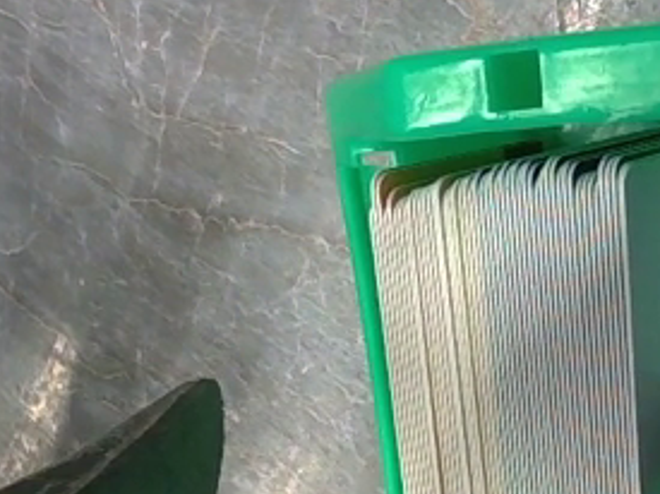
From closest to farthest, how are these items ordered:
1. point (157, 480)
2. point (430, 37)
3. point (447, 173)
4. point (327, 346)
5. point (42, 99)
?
point (157, 480) < point (447, 173) < point (430, 37) < point (327, 346) < point (42, 99)

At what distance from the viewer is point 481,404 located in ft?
0.47

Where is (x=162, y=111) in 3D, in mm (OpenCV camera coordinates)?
(-40, -33, 241)

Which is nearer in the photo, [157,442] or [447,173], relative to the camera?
[157,442]

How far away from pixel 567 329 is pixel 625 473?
2.3cm

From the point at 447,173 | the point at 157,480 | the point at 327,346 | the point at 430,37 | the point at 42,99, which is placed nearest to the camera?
the point at 157,480

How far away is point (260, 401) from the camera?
0.24 meters

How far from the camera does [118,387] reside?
0.27 m

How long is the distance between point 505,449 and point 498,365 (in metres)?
0.01

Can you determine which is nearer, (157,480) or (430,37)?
(157,480)

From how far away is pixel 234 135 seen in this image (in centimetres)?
23.1

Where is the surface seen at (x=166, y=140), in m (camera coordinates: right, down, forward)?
(-0.039, -0.026, 0.242)

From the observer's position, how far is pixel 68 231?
0.27 m

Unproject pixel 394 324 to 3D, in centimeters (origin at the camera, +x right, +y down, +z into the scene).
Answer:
(1.1, 1.3, 15.2)

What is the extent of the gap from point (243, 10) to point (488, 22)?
61 mm

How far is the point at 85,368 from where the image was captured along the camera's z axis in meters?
0.28

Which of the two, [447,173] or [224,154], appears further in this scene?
[224,154]

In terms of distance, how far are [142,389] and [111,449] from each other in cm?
15.1

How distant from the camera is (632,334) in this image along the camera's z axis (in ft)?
0.43

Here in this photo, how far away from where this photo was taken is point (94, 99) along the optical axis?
9.93 inches

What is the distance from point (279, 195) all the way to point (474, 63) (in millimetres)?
117

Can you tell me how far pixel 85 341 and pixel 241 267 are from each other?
62 millimetres

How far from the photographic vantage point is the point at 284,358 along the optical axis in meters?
0.24
